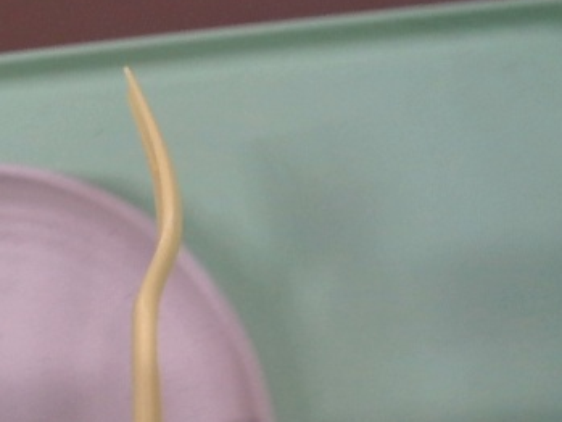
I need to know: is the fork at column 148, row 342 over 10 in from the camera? nope
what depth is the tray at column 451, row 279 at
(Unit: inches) approximately 9.0 in
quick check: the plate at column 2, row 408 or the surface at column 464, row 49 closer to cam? the plate at column 2, row 408
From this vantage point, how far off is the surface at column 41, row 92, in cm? approximately 23.3 cm
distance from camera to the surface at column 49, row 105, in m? approximately 0.232 m
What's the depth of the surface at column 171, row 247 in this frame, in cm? approximately 16.3 cm
